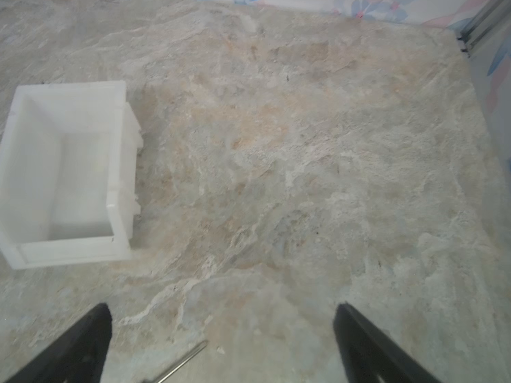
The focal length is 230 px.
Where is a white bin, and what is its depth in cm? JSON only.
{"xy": [61, 207], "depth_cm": 28.7}
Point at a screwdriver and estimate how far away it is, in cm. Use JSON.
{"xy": [182, 361], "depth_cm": 23.5}
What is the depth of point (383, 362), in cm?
6.7
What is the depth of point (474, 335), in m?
0.252
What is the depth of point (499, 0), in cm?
38.9
